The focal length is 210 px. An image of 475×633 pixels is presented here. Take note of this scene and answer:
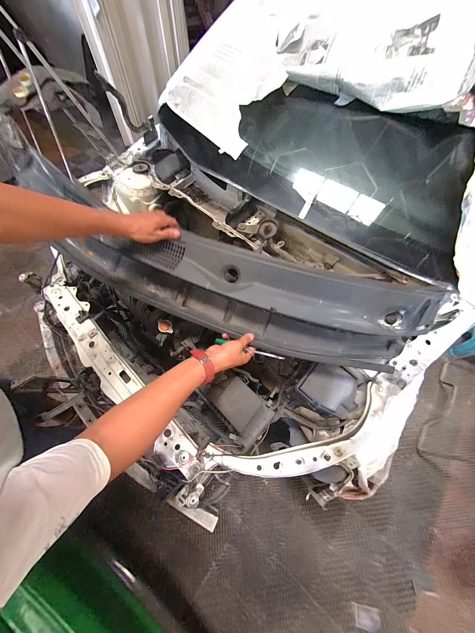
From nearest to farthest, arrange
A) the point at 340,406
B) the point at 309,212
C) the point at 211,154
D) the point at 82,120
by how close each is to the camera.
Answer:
the point at 340,406 < the point at 309,212 < the point at 211,154 < the point at 82,120

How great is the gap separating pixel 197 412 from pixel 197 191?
3.428 feet

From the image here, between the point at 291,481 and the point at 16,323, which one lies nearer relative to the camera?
the point at 291,481

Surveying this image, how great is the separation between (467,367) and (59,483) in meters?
2.282

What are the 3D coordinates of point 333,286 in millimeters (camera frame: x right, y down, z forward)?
(237, -75, 507)

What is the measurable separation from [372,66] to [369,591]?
199.1 centimetres

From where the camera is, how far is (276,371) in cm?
75.9

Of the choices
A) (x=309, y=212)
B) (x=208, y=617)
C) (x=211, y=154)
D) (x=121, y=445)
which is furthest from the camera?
(x=208, y=617)

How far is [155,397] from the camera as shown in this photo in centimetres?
37.8

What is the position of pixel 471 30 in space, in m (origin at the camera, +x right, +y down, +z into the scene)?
(0.545, -0.667, 0.479)

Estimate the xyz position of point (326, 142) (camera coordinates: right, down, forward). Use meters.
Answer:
(0.327, -0.636, 0.752)

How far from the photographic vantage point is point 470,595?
96.2 centimetres

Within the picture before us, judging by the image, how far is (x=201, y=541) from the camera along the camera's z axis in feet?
3.296

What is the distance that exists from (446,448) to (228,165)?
179.8cm

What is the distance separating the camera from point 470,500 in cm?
112.5

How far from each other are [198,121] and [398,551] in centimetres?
210.2

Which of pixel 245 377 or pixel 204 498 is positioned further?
pixel 204 498

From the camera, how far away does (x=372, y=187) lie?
4.060ft

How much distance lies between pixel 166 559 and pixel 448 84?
1.981m

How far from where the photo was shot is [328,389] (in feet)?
1.832

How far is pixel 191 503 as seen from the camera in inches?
19.02

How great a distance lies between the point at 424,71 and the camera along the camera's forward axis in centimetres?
52.3

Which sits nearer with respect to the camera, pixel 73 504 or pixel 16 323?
pixel 73 504
